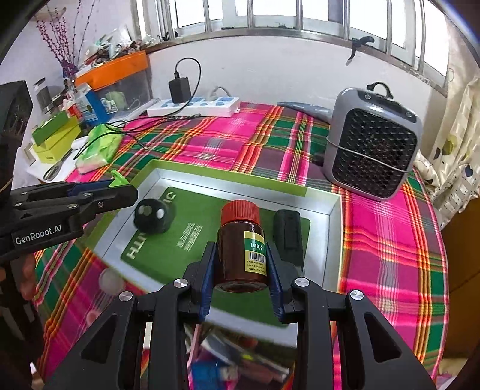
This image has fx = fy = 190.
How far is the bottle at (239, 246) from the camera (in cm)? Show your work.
True size ≈ 2.7 cm
Edges: (218, 247), (265, 245)
Apparent size = √((265 - 218)² + (247 - 245)²) = 47 px
Distance from the camera = focal length × true size / apparent size = 190 × 2.7 / 47 = 10.9 cm
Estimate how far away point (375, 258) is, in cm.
15.3
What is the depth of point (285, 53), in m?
0.388
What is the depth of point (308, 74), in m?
0.415
